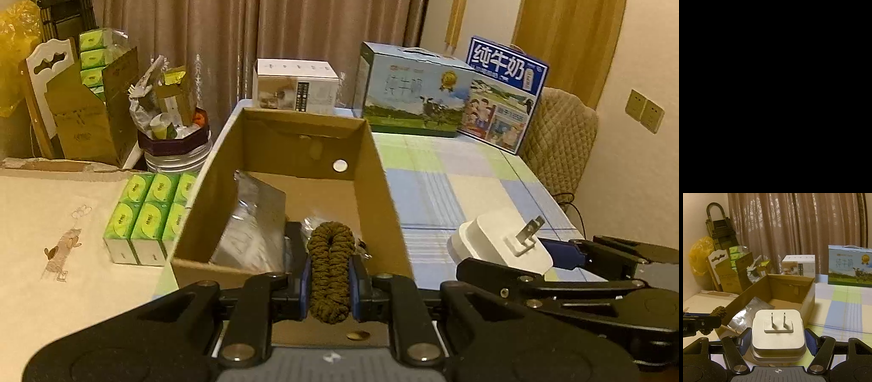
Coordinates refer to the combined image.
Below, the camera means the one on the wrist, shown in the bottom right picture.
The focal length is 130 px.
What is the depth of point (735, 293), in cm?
134.4
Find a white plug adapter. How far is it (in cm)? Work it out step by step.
Position in the image: (778, 336)
Opposite edges: (751, 336), (804, 335)
Size in the image = √((804 − 751)² + (336 − 335)²) = 53 px
True size ≈ 4.9 cm
Depth = focal length × true size ÷ size in the image = 130 × 4.9 ÷ 53 = 12.0 cm
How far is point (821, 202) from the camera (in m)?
1.150
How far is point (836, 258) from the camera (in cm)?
59.4
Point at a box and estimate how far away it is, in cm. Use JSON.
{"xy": [806, 299], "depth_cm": 37.4}
